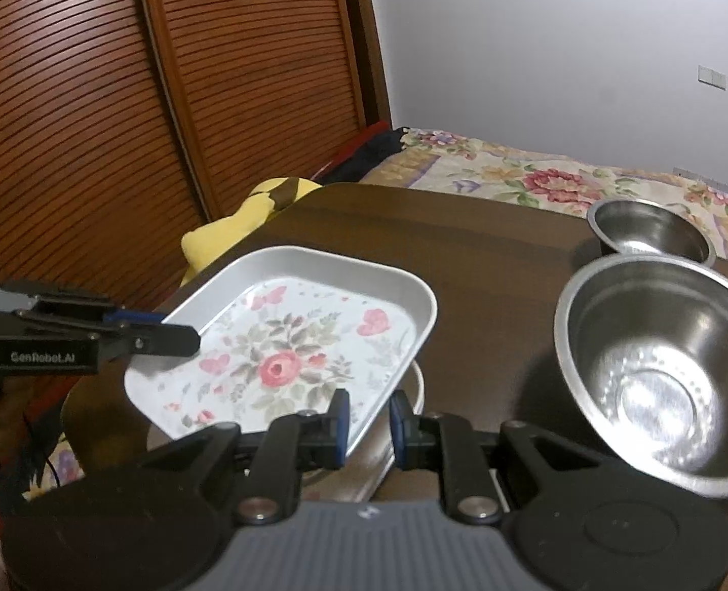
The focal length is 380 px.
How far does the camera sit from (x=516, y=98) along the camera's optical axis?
178.9cm

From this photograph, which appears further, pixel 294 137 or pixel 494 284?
pixel 294 137

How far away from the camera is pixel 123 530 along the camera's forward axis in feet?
0.141

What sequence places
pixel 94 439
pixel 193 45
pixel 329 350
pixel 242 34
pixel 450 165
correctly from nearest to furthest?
pixel 329 350, pixel 94 439, pixel 193 45, pixel 242 34, pixel 450 165

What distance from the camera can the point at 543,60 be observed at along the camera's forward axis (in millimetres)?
1554

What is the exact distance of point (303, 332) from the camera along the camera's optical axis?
0.188 metres

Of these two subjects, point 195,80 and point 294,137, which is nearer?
point 195,80

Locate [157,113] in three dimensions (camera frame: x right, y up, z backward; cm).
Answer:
(-49.7, 44.3, -72.4)

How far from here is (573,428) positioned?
18.9 centimetres

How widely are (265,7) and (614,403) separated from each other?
1180mm

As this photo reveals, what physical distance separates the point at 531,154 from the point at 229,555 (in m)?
1.536

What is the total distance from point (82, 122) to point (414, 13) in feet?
6.503

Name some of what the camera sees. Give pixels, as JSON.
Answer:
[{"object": "round plate", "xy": [409, 388]}]

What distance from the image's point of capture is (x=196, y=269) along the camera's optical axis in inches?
22.30

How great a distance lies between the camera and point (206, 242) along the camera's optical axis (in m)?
0.584

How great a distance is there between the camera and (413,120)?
7.419 feet

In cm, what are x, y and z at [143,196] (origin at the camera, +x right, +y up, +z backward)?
(-53.2, 24.3, -77.1)

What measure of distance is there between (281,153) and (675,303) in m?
1.077
